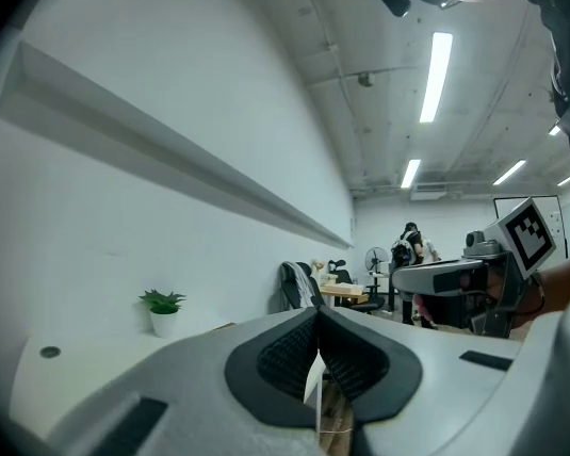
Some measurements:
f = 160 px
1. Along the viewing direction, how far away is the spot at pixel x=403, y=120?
1.934 metres
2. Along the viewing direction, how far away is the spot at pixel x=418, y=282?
0.132 metres
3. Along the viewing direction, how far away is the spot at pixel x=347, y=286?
1.749 metres
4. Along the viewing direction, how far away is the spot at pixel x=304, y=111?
1.537 metres
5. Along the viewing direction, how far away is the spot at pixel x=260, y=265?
1.114 metres
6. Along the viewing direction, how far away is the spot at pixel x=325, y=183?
2.081 metres
